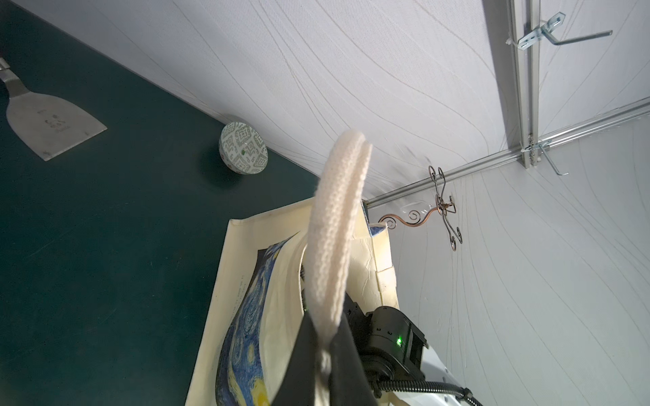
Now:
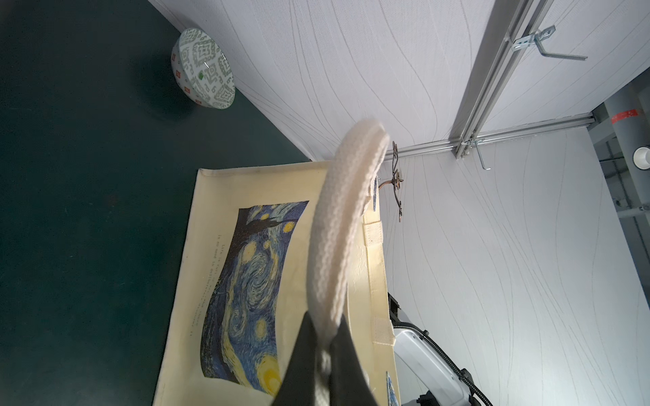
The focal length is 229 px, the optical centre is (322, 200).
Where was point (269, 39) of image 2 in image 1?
[290, 111]
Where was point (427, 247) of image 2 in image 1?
[505, 278]
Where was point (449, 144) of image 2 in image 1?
[511, 154]
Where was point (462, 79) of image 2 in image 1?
[489, 88]
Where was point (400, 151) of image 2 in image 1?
[450, 173]
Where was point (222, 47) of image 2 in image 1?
[257, 127]
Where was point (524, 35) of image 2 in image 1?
[527, 32]
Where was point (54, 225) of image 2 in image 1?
[145, 272]
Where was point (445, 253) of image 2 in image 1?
[532, 285]
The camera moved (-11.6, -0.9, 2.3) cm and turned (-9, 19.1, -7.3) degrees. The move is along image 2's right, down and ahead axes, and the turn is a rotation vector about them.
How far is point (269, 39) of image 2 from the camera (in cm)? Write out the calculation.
Match in image 1: (290, 111)
Lens distortion: small, but non-square pixels can throw off triangulation
Depth by eye ≈ 45.3 cm
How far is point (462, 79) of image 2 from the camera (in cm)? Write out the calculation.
Match in image 1: (489, 88)
Lens distortion: small, but non-square pixels can throw off triangulation
Depth by eye ≈ 57.1 cm
